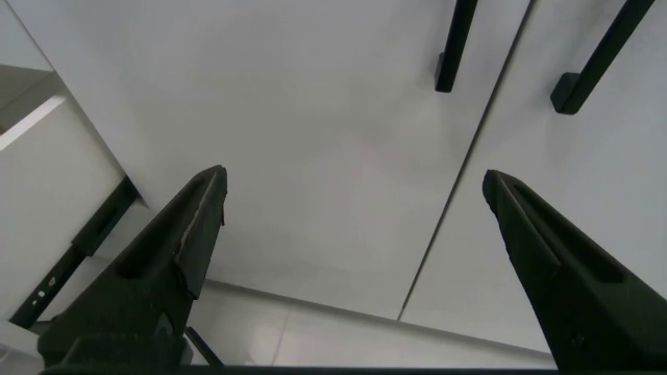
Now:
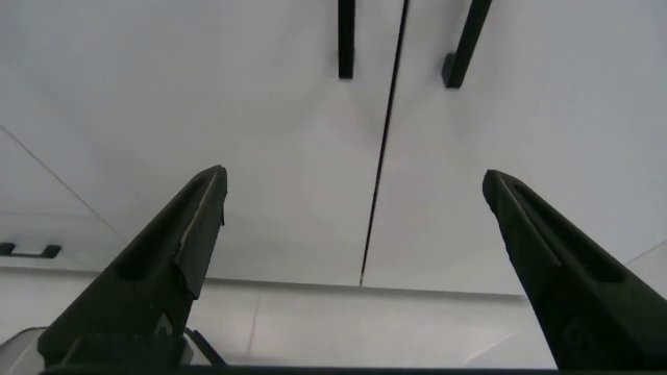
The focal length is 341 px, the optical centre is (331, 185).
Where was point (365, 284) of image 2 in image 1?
[403, 319]
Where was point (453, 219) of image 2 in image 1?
hidden
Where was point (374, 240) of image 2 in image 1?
[425, 272]
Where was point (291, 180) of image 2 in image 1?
[350, 196]
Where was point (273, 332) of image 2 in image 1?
[298, 356]
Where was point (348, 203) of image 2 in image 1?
[407, 229]
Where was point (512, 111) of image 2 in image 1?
[626, 149]
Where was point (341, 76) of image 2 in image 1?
[437, 88]
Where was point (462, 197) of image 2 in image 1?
hidden
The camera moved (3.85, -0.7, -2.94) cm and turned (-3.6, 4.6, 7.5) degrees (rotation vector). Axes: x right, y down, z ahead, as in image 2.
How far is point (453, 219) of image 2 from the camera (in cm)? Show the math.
In image 1: hidden, so can't triangulate
Depth by eye ≈ 44.1 cm
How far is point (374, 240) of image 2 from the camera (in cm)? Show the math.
In image 1: (425, 272)
Lens distortion: small
Corrected for the turn = (425, 272) rotated by (3.6, -4.6, -7.5) degrees = (404, 237)
Shift in x = 404 - 374 = 30 px
Pixels from centre = 404 - 331 = 73 px
Depth = (focal length * move right - pixels from centre * move ahead) / shift = (341 * 3.85 - 73 * (-2.94)) / 30 = (1312.85 - (-214.62)) / 30 = 1527.47 / 30 = 50.9 cm
